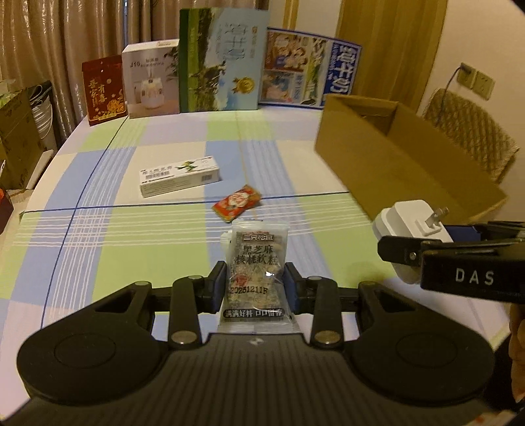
Check the length of the snack packet at (246, 197).
[A] 0.13 m
[B] 0.07 m
[C] 0.24 m
-> B
the snack packet at (246, 197) how wide
[A] 0.02 m
[B] 0.08 m
[C] 0.05 m
[D] 0.03 m
-> D
How far off is the snack packet at (246, 197) from the brown cardboard box at (389, 156)?
[A] 0.06 m
[B] 0.40 m
[C] 0.11 m
[D] 0.21 m
-> D
Please tell me the depth of the brown cardboard box at (389, 156) as seen from the camera.
[A] 2.94 m
[B] 1.37 m
[C] 0.30 m
[D] 0.64 m
-> C
